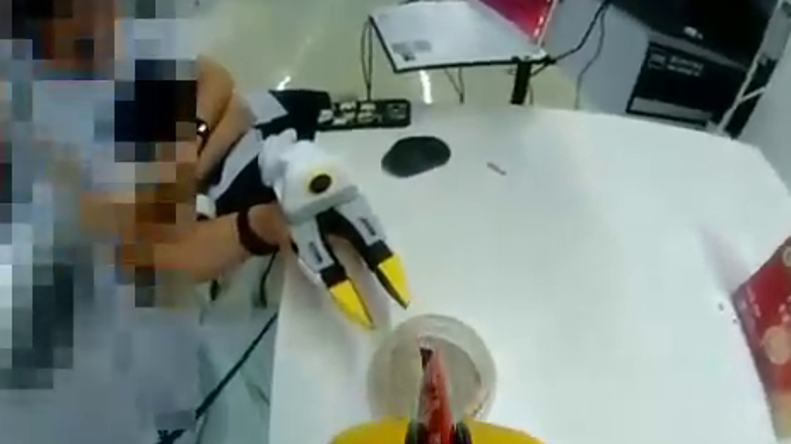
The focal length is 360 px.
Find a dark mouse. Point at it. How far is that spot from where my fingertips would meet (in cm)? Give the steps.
Where the fingertips would meet: pixel (467, 398), depth ~ 12.8 cm
Dark mouse: pixel (414, 154), depth ~ 51.2 cm
Forward = object depth - fingertip depth = 51.2 - 12.8 = 38.4 cm
Right of the fingertips ~ -4.5 cm
Down from the fingertips ~ -19.7 cm
Straight-line distance = sqrt(forward**2 + right**2 + down**2) = sqrt(38.4**2 + (-4.5)**2 + (-19.7)**2) = 43.4 cm
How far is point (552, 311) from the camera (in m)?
0.388
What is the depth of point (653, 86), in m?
1.735
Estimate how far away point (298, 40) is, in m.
2.537
